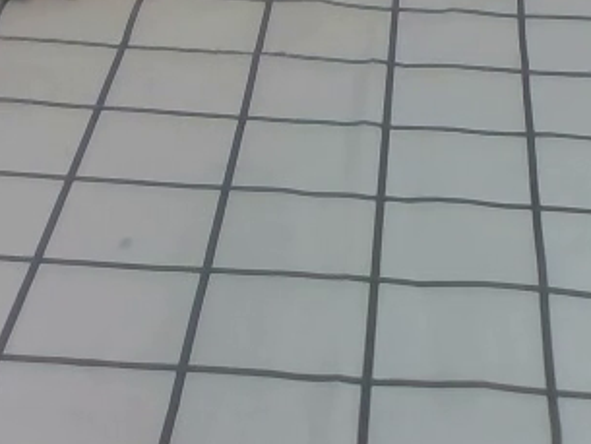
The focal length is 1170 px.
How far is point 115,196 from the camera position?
36.2cm

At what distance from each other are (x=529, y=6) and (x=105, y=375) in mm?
240

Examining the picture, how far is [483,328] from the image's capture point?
31.4 centimetres

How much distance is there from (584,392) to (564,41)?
0.179m

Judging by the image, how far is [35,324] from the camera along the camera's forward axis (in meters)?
0.317

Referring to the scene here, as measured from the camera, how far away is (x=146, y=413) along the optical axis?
0.291 metres

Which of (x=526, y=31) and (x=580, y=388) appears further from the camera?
(x=526, y=31)

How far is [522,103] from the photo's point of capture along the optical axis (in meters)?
0.402

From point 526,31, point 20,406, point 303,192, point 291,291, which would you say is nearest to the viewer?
point 20,406

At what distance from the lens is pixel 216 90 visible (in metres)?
0.408

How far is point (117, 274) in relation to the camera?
1.093 feet

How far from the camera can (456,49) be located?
16.93 inches

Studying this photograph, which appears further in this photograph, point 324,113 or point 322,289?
point 324,113

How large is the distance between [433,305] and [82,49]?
0.578 feet

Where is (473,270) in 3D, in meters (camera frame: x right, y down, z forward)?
(0.051, 0.014, 0.333)

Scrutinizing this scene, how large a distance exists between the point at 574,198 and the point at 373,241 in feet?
0.219

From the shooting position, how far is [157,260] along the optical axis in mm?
338

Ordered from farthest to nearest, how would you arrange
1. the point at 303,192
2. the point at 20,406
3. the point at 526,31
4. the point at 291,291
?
the point at 526,31 → the point at 303,192 → the point at 291,291 → the point at 20,406

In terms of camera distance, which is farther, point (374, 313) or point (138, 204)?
point (138, 204)

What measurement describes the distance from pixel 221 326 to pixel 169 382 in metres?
0.024

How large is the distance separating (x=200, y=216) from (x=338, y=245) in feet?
0.141

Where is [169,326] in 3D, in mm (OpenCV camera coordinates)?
(-34, 28, 316)

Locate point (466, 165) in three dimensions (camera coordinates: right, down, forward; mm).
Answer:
(54, -18, 374)
